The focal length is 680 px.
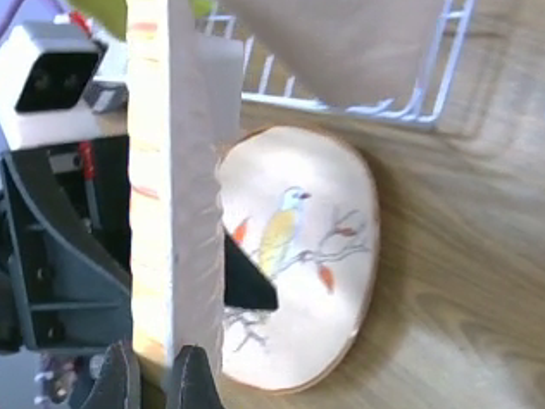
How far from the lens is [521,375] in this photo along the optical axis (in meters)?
0.380

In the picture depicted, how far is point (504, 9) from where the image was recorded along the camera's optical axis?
0.429 metres

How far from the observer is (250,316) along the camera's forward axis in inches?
20.59

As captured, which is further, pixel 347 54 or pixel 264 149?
pixel 264 149

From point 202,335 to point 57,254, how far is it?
0.187 metres

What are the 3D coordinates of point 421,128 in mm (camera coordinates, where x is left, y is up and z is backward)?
(-94, 48, -455)

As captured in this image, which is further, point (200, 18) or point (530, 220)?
point (200, 18)

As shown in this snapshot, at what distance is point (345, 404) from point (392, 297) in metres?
0.080

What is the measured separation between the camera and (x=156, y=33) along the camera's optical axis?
5.09 inches

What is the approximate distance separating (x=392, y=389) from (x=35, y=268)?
24.2 centimetres

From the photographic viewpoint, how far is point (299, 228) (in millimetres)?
502

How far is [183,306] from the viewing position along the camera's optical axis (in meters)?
0.136

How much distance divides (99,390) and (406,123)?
386mm

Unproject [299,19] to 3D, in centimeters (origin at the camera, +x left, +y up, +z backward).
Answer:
(-0.9, 6.9, -26.8)

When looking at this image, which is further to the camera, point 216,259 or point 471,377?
point 471,377

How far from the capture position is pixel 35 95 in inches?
13.23

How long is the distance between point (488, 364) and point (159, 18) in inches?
12.83

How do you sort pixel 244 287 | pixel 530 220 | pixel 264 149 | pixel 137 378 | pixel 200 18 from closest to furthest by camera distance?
pixel 137 378, pixel 244 287, pixel 530 220, pixel 264 149, pixel 200 18

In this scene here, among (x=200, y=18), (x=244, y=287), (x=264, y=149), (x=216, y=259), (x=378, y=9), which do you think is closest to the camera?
(x=216, y=259)

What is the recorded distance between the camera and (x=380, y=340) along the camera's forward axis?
447mm

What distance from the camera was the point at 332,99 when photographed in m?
0.303

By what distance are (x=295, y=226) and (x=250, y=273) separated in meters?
0.154

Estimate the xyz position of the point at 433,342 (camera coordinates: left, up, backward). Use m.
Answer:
(-0.097, -0.085, -0.420)
